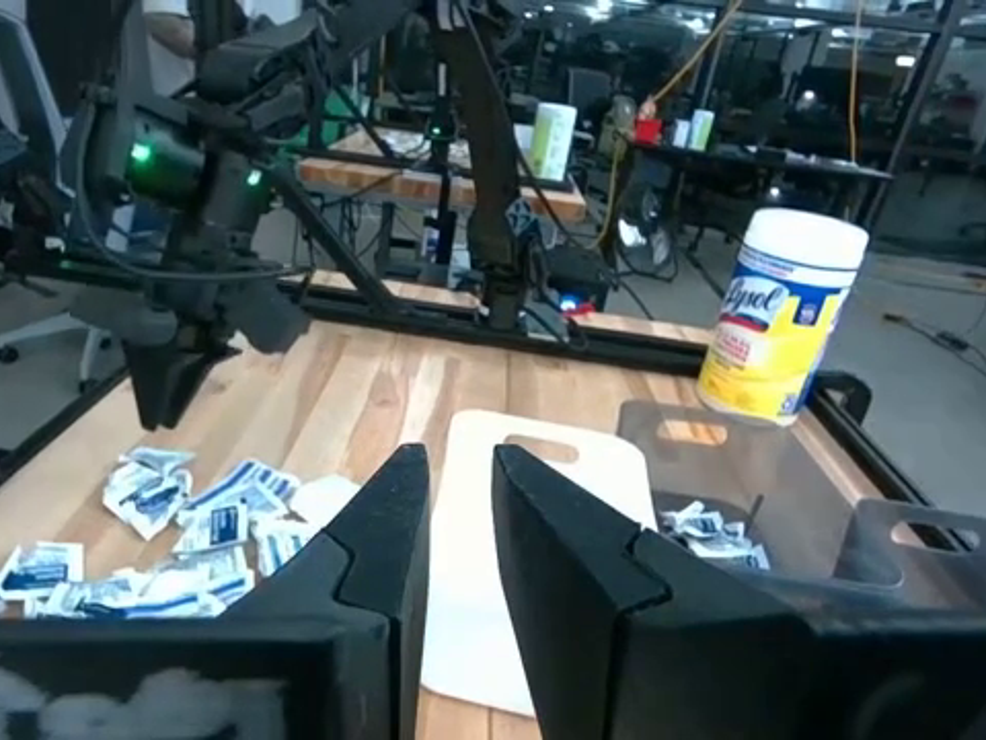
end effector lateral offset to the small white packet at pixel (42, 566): Left by 9.7 inches.
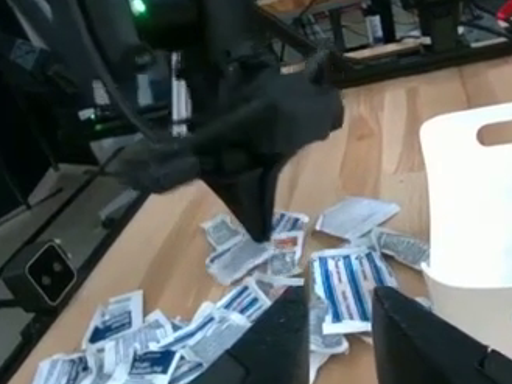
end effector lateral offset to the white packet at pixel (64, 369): Left by 7.3 inches.
